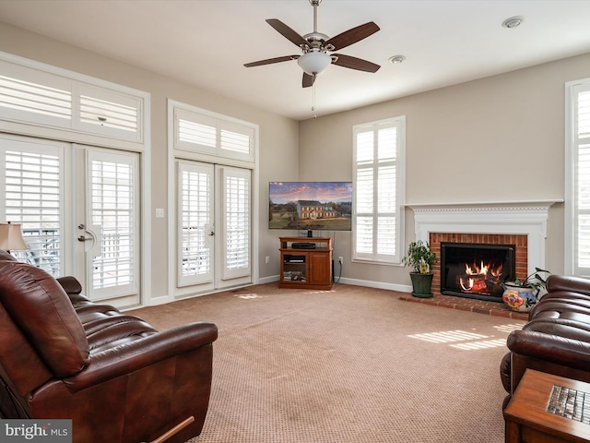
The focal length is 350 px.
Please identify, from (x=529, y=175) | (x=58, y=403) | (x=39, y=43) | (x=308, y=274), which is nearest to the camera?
(x=58, y=403)

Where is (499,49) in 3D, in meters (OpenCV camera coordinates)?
(2.23, -1.88, 3.80)

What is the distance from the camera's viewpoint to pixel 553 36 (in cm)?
352

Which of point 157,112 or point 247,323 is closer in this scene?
point 247,323

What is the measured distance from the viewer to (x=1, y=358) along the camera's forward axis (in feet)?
3.84

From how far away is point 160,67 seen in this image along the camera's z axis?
14.1ft

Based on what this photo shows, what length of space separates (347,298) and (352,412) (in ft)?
9.54

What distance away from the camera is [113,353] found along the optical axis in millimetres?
1405

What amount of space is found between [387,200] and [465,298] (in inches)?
70.2

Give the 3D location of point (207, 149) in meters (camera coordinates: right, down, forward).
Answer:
(-1.28, -1.05, 5.11)

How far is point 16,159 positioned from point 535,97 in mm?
5790

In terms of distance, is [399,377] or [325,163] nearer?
[399,377]

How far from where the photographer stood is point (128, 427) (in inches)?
57.3

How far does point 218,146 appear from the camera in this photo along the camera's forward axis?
5254mm

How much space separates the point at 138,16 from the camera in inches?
126

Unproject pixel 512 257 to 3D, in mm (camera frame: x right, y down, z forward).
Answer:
(2793, 468, 4473)

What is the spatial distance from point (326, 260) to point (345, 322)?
5.90ft

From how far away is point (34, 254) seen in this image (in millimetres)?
3518

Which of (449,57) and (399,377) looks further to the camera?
(449,57)

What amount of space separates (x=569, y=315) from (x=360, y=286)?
370 cm

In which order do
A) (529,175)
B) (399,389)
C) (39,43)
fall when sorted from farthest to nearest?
(529,175) > (39,43) > (399,389)

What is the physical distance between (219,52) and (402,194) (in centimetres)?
323

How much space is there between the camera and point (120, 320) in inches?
82.2
